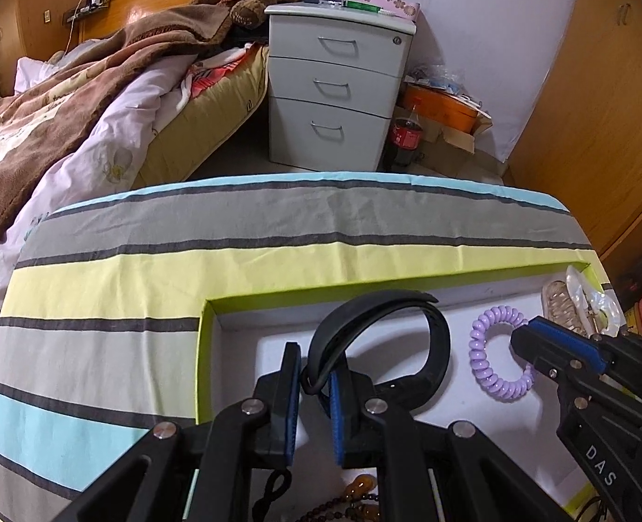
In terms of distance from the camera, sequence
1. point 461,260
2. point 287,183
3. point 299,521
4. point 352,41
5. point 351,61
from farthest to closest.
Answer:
point 351,61 > point 352,41 > point 287,183 > point 461,260 > point 299,521

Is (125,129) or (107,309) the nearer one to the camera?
(107,309)

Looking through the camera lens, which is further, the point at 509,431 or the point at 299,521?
the point at 509,431

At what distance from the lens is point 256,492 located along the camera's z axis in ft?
0.282

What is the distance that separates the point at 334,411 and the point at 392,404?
1.8cm

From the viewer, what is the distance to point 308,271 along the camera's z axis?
0.529ft

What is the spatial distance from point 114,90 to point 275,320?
1.888 ft

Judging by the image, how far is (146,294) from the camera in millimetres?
141

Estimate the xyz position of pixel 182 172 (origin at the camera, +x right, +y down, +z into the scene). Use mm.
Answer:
(-305, -200, 563)

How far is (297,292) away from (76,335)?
0.137 m

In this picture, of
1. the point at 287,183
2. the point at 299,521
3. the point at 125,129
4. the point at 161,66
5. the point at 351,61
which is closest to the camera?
the point at 299,521

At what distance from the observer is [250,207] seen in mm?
184

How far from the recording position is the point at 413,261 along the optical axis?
0.575 feet

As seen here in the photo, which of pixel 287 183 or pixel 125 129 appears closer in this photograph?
pixel 287 183

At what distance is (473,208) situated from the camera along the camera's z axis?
214 millimetres

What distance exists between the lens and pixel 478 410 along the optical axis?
0.398 feet

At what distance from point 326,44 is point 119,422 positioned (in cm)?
85.2

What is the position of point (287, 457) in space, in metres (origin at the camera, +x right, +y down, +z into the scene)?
(-0.008, 0.050, 0.060)

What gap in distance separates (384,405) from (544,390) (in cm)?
14.2

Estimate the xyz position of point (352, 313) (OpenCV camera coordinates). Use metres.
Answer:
(0.012, 0.020, 0.105)

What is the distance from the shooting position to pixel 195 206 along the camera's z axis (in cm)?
18.1

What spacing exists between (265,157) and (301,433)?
1020 millimetres

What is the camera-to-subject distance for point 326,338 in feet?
0.334
